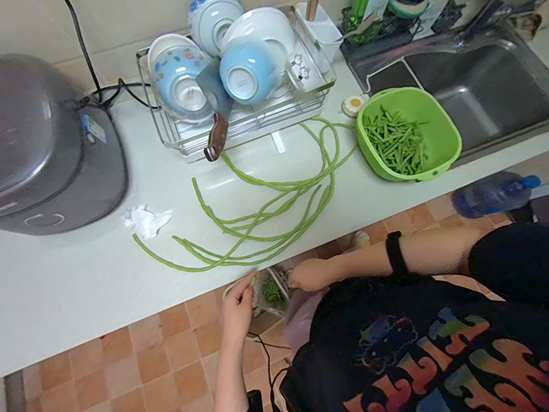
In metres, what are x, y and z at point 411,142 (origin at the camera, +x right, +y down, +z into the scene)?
(0.340, -0.159, 0.574)

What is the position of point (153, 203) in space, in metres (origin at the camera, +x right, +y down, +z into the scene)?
(-0.303, -0.006, 0.577)

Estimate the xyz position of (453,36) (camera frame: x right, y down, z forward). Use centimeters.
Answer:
(57.8, -54.8, 74.6)

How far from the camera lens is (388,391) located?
0.682ft

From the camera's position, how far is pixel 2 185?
36.7 cm

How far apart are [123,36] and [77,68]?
0.128 m

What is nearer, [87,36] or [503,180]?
[87,36]

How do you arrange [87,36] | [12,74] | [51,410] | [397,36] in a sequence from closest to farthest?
1. [12,74]
2. [87,36]
3. [397,36]
4. [51,410]

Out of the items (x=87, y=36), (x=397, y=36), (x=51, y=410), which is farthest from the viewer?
(x=51, y=410)

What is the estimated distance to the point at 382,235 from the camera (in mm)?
1246

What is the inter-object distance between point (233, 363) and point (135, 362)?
109.3 centimetres

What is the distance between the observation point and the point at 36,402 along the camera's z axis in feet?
3.310

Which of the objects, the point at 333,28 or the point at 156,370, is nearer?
the point at 333,28

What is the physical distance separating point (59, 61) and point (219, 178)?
416mm

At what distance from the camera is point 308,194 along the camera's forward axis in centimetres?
70.8

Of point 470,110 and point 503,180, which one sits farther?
point 503,180

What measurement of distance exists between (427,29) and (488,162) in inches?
27.16

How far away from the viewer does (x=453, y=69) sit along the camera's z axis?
838 millimetres

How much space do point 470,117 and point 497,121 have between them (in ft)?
0.290

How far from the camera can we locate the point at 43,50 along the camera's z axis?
47.7 cm

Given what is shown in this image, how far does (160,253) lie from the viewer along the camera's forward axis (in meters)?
0.548

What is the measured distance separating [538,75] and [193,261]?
3.767ft

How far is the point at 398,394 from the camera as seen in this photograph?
199 millimetres
